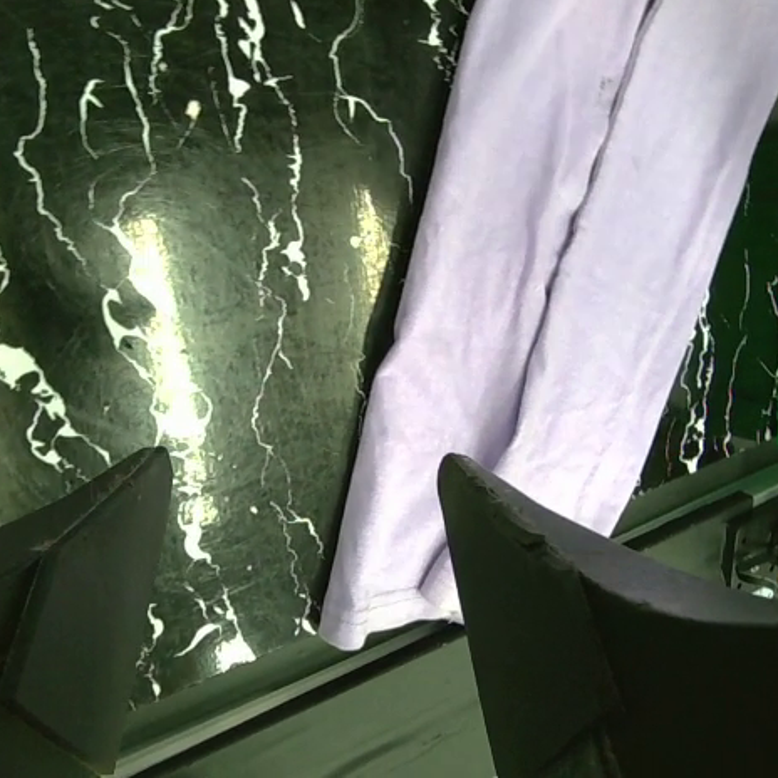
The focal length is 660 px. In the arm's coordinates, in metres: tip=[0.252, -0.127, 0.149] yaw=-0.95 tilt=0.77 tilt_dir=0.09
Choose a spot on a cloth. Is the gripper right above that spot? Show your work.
Cloth: at (614, 98)
Going straight down, the gripper lands at: (158, 360)
Error right in the picture ≈ 0.233 m
Error up in the picture ≈ 0.123 m
Picture right, in the arm's axes = (cos(yaw), sin(yaw)) = (cos(-0.95), sin(-0.95)) = (0.582, -0.813)
Picture up, in the arm's axes = (-sin(yaw), cos(yaw)) = (0.813, 0.582)
Move = error right × picture right + error up × picture up = 0.233 × (0.582, -0.813) + 0.123 × (0.813, 0.582) = (0.236, -0.118) m
Goal = tip + move = (0.252, -0.127) + (0.236, -0.118) = (0.488, -0.245) m
Distance to move = √(0.236² + (-0.118)²) = 0.264 m
Lined up (within 0.02 m)? 0.264 ≥ 0.02, so no
